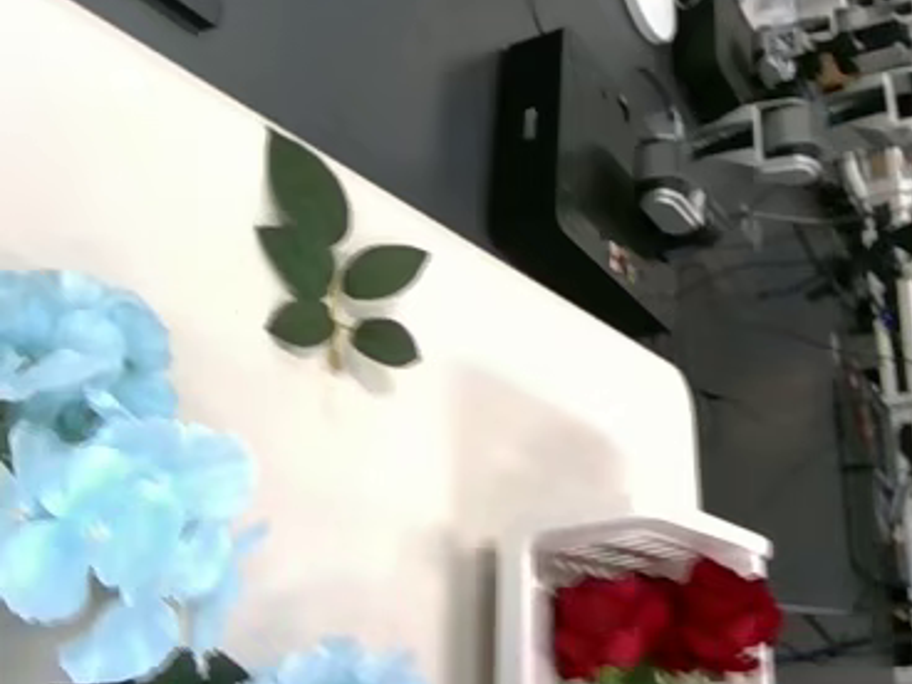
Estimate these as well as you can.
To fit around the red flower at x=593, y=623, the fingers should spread 8.0 cm.
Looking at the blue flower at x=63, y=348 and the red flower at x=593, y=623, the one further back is the red flower.
